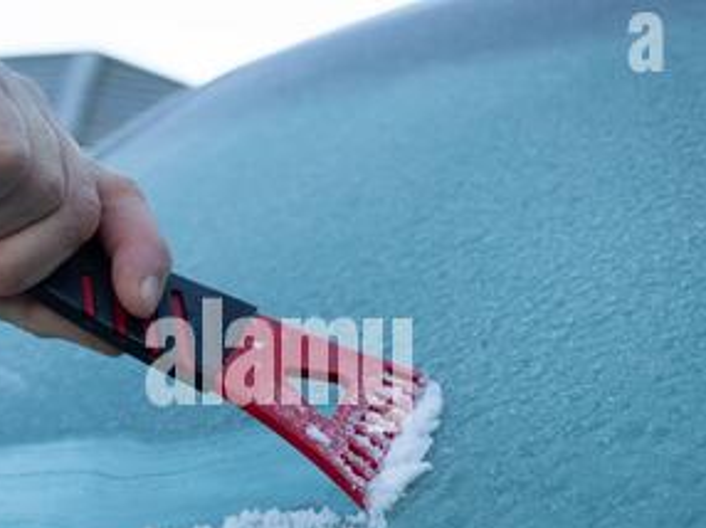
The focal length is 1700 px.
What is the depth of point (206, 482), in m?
0.930
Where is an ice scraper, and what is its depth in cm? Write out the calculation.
Position in the image: (250, 363)
Edges: (53, 275), (398, 433)
Size in pixels = sqrt((398 - 53)**2 + (433 - 275)**2) = 379 px
Real size ~ 20.0 cm
Distance = focal length * real size / size in pixels = 1700 * 20.0 / 379 = 89.7 cm
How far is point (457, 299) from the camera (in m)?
0.967
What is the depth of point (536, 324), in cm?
90.9
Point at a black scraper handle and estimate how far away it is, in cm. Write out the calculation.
Position in the image: (117, 321)
Edges: (35, 287), (253, 314)
Size in pixels = sqrt((253 - 35)**2 + (314 - 287)**2) = 220 px
Real size ~ 11.5 cm
Distance = focal length * real size / size in pixels = 1700 * 11.5 / 220 = 88.9 cm
